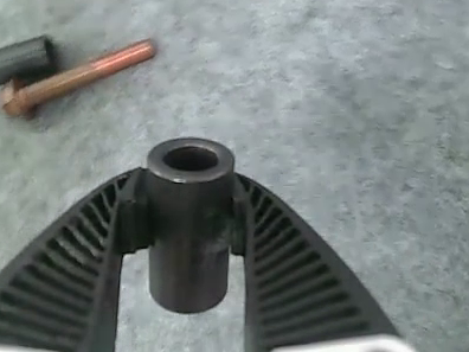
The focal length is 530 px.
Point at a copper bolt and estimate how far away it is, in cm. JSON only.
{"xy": [19, 98], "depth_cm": 24.1}
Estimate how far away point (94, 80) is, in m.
0.247
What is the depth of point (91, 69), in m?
0.244
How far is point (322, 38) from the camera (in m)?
0.233
